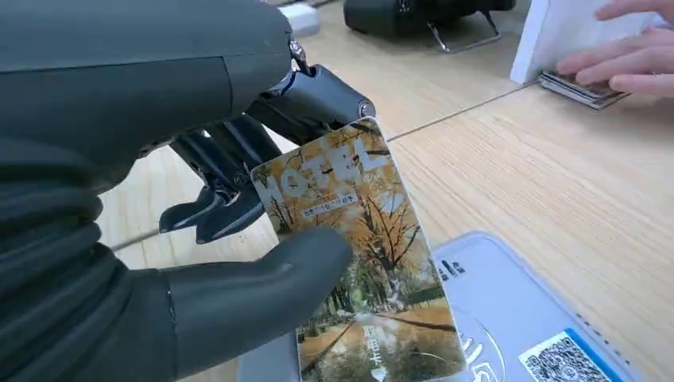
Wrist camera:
**Question:** what depth is the spot at pixel (586, 87) at
Use millimeters.
**Answer:** 296 mm from the camera.

